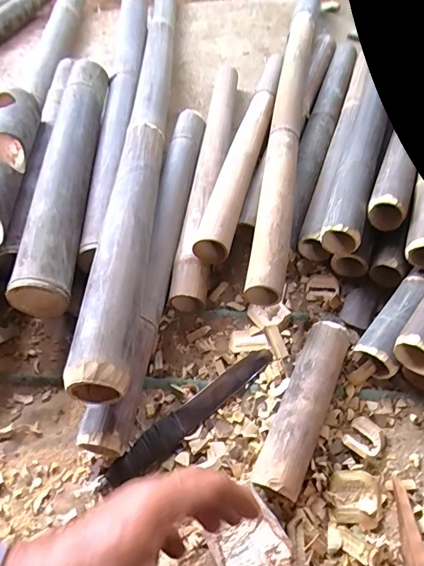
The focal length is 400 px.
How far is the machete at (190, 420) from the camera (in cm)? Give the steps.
Endpoints: (110, 488), (255, 351)
Physical size ≈ 26.4 cm
Apparent size = √((255 − 110)² + (488 − 351)²) = 199 px
Distance from the camera = focal length × physical size / apparent size = 400 × 26.4 / 199 = 53.1 cm
